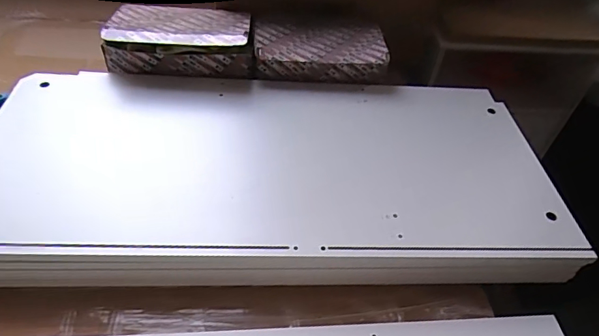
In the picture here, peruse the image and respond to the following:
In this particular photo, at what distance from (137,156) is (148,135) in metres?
0.04

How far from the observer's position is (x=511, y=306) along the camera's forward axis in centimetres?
142.4

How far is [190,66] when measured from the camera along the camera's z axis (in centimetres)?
74.7

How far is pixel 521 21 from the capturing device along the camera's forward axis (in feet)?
3.76

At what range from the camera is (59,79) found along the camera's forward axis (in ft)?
2.35

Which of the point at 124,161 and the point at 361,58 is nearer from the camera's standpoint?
the point at 124,161

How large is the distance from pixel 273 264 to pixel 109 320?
0.684ft

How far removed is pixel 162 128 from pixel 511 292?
1.23 meters

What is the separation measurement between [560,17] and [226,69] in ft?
3.04

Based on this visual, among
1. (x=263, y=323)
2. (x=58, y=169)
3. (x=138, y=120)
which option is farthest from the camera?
(x=138, y=120)

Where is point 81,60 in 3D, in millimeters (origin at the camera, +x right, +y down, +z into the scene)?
(-412, -203, 847)

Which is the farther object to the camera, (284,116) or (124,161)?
(284,116)

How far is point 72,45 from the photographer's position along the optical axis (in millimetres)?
881

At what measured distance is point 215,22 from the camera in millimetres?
783

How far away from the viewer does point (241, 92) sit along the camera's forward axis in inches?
29.76

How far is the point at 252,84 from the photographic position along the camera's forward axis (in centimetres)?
76.8

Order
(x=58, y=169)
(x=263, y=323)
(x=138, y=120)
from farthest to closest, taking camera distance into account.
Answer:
(x=138, y=120)
(x=58, y=169)
(x=263, y=323)

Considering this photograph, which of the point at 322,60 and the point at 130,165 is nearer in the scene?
the point at 130,165

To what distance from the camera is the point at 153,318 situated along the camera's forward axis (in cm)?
52.2

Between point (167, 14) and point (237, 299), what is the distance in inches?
20.24

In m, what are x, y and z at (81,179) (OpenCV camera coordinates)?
(-0.301, 0.016, 0.620)

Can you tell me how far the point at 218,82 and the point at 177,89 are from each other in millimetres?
71

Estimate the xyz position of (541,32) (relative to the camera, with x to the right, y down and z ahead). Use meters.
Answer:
(0.590, -0.330, 1.094)
